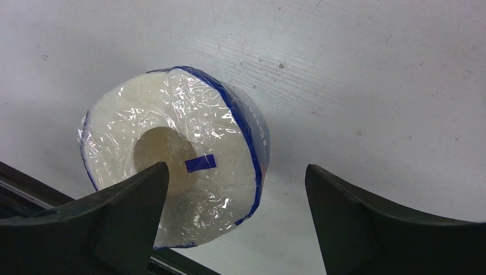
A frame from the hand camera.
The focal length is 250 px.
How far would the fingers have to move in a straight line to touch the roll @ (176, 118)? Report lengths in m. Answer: 0.045 m
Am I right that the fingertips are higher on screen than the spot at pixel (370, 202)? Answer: yes
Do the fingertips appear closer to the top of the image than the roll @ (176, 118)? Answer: no
